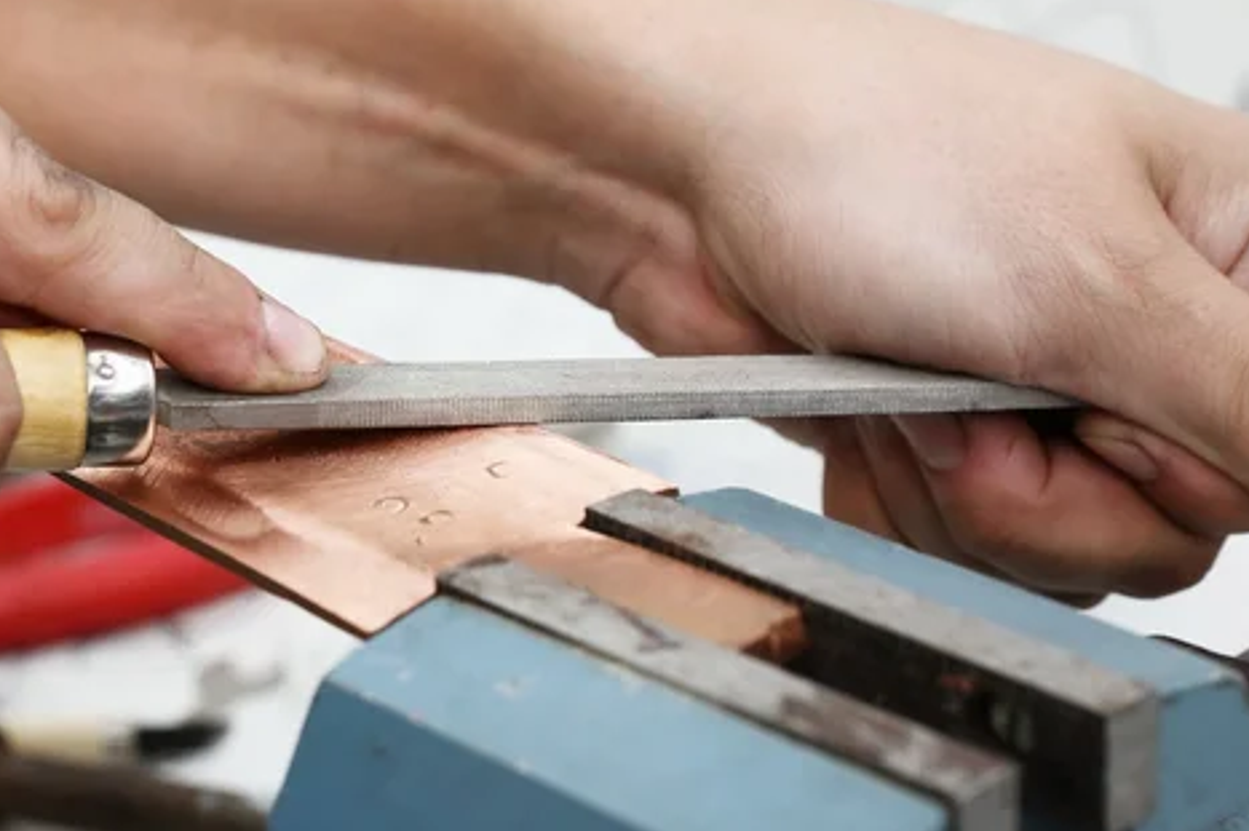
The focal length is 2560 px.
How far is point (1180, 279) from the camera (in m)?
0.474
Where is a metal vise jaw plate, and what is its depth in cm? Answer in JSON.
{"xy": [940, 663], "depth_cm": 34.9}
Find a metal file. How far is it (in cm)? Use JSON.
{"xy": [589, 396], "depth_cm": 43.5}
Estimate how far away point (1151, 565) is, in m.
0.525
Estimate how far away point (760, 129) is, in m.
0.525
